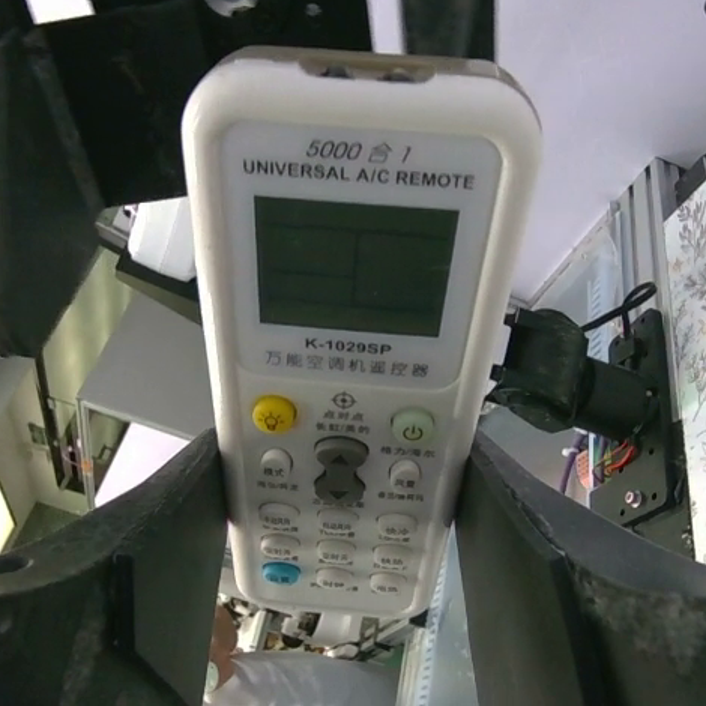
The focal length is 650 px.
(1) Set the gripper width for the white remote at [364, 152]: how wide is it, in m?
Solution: about 0.047m
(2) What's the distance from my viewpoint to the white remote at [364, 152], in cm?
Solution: about 8.5cm
